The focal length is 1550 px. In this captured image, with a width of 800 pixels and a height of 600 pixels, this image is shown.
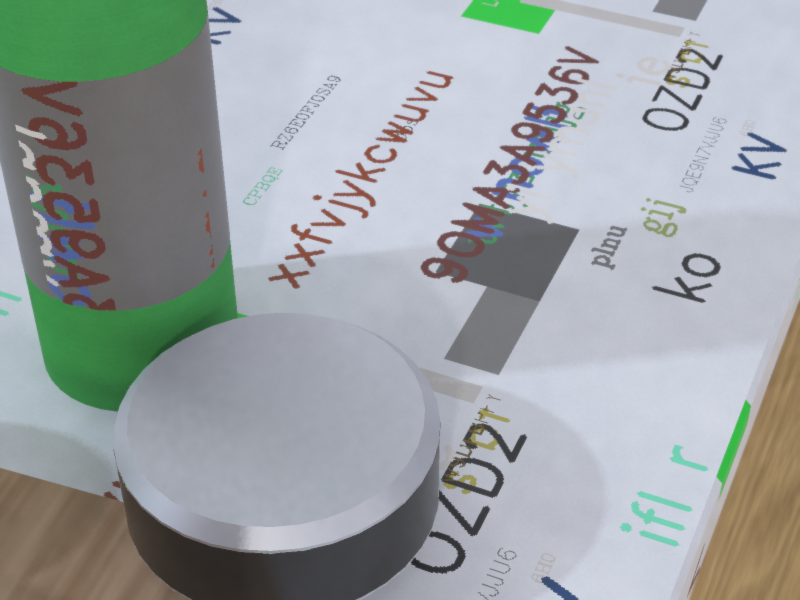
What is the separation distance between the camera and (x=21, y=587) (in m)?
0.403

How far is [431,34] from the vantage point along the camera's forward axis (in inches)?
23.91

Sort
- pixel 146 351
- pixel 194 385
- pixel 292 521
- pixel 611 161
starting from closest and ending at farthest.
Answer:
1. pixel 292 521
2. pixel 194 385
3. pixel 146 351
4. pixel 611 161

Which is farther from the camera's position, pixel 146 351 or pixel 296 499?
pixel 146 351

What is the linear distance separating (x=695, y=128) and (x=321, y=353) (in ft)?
0.673

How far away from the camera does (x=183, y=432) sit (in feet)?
1.301

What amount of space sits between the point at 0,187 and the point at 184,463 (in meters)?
0.187

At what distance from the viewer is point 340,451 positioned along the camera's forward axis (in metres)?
0.391

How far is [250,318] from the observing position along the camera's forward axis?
42.9 centimetres

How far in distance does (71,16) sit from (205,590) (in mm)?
144

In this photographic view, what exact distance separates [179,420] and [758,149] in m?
0.252

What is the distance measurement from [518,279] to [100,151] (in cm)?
15.8

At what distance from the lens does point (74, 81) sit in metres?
0.377

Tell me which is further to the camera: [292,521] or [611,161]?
[611,161]

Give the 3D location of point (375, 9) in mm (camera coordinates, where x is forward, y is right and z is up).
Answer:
(621, -10, 116)

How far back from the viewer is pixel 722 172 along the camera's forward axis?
0.540 m

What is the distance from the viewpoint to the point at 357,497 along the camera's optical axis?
1.246 feet

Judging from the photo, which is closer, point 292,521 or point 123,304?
point 292,521

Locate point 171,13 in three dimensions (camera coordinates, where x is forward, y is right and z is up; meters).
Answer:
(0.379, -0.056, 0.070)

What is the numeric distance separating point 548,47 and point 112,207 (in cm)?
24.8

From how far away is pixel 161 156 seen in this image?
1.312 ft

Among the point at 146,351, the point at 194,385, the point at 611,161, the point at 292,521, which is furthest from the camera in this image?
the point at 611,161

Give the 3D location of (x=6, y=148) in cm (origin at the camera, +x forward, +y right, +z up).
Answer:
(40.4, -10.2, 3.9)
